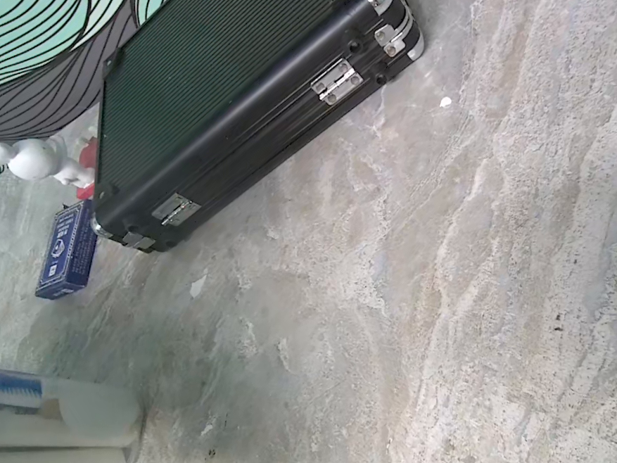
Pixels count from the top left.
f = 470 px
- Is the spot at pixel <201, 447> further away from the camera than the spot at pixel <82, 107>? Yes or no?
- No.
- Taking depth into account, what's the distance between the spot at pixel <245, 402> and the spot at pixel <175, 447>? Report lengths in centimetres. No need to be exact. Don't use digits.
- Seven centimetres.
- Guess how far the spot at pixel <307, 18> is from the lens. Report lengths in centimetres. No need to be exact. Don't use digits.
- Thirty-four centimetres.
